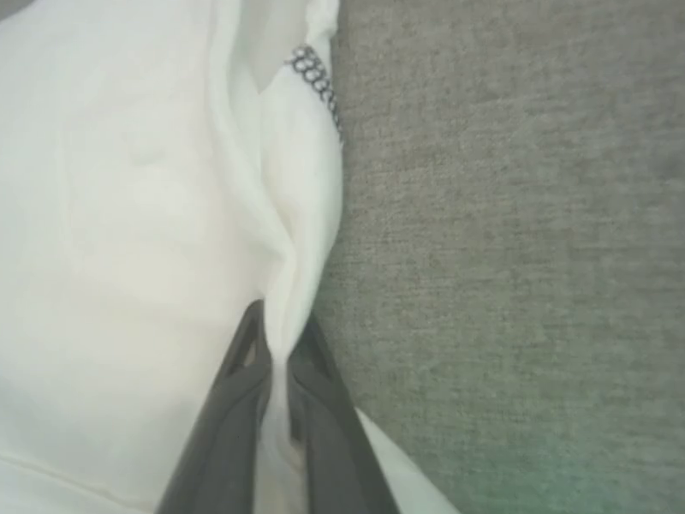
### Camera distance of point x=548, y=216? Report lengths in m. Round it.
I'd say 0.09 meters.

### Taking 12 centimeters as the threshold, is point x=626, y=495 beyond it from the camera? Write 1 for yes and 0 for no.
0

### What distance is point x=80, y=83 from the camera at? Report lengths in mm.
128 millimeters or so.

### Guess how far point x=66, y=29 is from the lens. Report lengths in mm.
It's 132 millimeters away.

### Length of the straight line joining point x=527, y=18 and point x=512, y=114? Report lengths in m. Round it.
It's about 0.02 meters.

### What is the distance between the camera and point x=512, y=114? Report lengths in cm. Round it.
It's 9 centimeters away.

